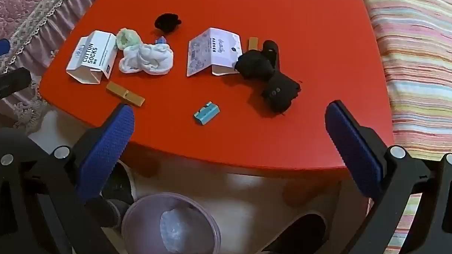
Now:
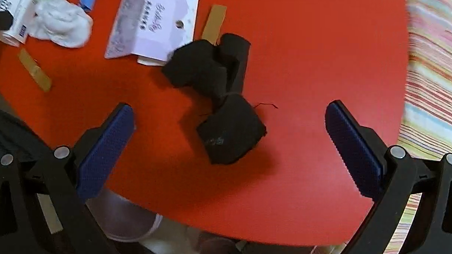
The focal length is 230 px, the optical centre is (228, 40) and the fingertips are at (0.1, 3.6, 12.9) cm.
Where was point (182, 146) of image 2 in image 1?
[251, 113]
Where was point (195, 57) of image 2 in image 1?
[252, 57]
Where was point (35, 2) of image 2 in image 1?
[116, 49]
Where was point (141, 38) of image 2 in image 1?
[215, 56]
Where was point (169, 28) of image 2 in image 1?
[229, 51]
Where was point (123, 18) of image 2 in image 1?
[195, 52]
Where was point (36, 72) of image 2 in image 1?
[127, 95]
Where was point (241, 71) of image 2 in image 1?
[277, 61]
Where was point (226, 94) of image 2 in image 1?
[274, 70]
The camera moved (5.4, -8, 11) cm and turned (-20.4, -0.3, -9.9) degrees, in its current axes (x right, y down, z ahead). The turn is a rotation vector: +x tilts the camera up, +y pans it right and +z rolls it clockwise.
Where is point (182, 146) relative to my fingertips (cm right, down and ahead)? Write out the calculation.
In image 1: (251, 113)
Lens distortion: large, but it has little effect on this depth
Without the rotation = (251, 113) rotated by (20.4, 0.3, 9.9) degrees = (246, 32)
Shift in y = 32 − 146 = -114 px
Pixels from centre = 32 − 40 = -8 px
Depth = (focal length × move down − pixels from centre × move ahead) / shift = (230 × (-8) − (-8) × 11) / (-114) = (-1840 − (-88)) / (-114) = -1752 / (-114) = 15.4 cm
Right of the camera ≈ -3.4 cm
Down from the camera ≈ 7.8 cm
From the fingertips = (right, down, depth) − fingertips = (-3.4, 7.8, 15.4) − (0.1, 3.6, 12.9) = (-3.5, 4.2, 2.5) cm
Between the fingers? no
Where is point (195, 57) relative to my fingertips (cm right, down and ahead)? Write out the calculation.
In image 1: (252, 57)
Lens distortion: small
Without the rotation = (252, 57) rotated by (20.4, 0.3, 9.9) degrees = (258, -22)
Shift in y = -22 − 57 = -79 px
Pixels from centre = -22 − 40 = -62 px
Depth = (focal length × move down − pixels from centre × move ahead) / shift = (230 × (-8) − (-62) × 11) / (-79) = (-1840 − (-682)) / (-79) = -1158 / (-79) = 14.7 cm
Right of the camera = (x − centre x) × depth / focal length = (195 − 228) × 14.7 / 230 = -2.1 cm
Down from the camera = (y − centre y) × depth / focal length = (57 − 40) × 14.7 / 230 = 1.1 cm
From the fingertips = (right, down, depth) − fingertips = (-2.1, 1.1, 14.7) − (0.1, 3.6, 12.9) = (-2.2, -2.5, 1.8) cm
Between the fingers? no
